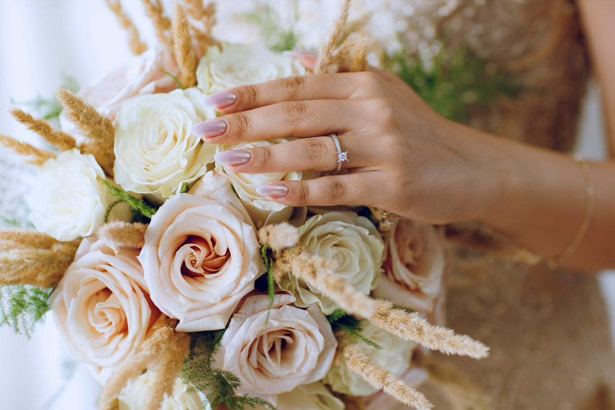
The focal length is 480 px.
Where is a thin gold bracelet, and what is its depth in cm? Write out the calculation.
Location: (586, 216)
Edge pixels: (563, 263), (589, 164)
Apparent size = sqrt((589 - 563)^2 + (263 - 164)^2) = 102 px
Physical size ≈ 6.2 cm
Distance = focal length * physical size / apparent size = 480 * 6.2 / 102 = 29.2 cm
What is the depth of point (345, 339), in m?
0.196
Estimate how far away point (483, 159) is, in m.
0.238
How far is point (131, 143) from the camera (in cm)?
18.2
